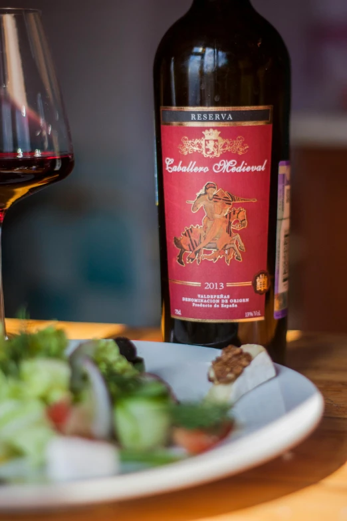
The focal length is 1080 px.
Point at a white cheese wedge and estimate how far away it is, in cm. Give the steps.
Position in the image: (80, 458)
Edge pixels: (46, 458), (118, 460)
Span in pixels = √((118 − 46)² + (460 − 458)²) = 72 px
Real span ≈ 3.1 cm
Distance = focal length × real span ÷ span in pixels = 1080 × 3.1 ÷ 72 = 46.5 cm
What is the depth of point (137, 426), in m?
0.482
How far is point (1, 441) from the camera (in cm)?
48.2
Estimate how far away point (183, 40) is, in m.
0.634
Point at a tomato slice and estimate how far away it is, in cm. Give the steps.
Position in the image: (200, 438)
Edge pixels: (174, 442), (231, 430)
Span in pixels = √((231 − 174)² + (442 − 430)²) = 58 px
Real span ≈ 2.6 cm
Distance = focal length × real span ÷ span in pixels = 1080 × 2.6 ÷ 58 = 48.4 cm
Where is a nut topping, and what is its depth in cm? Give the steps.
Position in the image: (229, 365)
Edge pixels: (211, 381), (248, 352)
Span in pixels = √((248 − 211)² + (381 − 352)²) = 47 px
Real span ≈ 2.5 cm
Distance = focal length × real span ÷ span in pixels = 1080 × 2.5 ÷ 47 = 57.4 cm
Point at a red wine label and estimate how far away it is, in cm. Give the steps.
Position in the image: (217, 210)
Edge pixels: (217, 108), (219, 320)
Span in pixels = √((219 − 217)² + (320 − 108)²) = 212 px
Real span ≈ 12.5 cm
Distance = focal length × real span ÷ span in pixels = 1080 × 12.5 ÷ 212 = 63.7 cm
